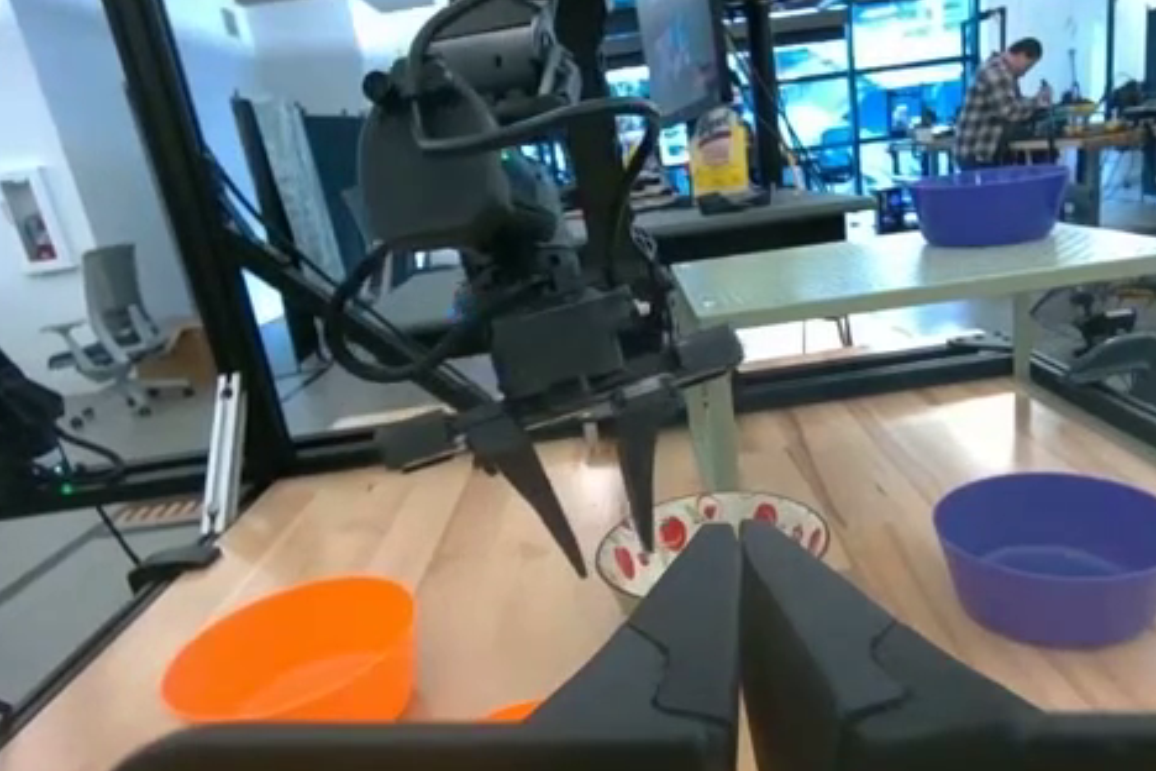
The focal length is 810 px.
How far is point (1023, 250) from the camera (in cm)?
55.0
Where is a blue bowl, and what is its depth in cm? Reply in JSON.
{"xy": [984, 206], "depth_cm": 58.0}
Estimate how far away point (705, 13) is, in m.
1.229
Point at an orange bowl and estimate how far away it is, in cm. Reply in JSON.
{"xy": [305, 658], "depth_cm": 44.4}
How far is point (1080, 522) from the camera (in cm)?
44.9
